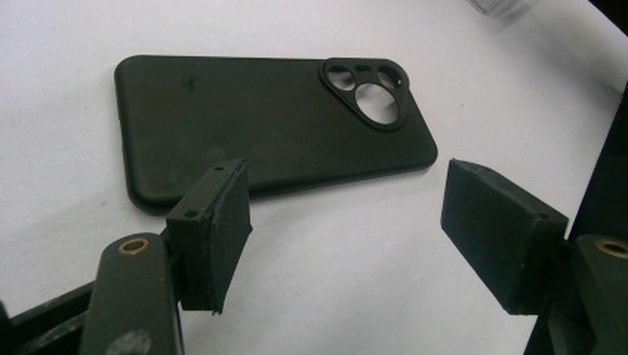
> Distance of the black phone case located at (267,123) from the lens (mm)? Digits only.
157
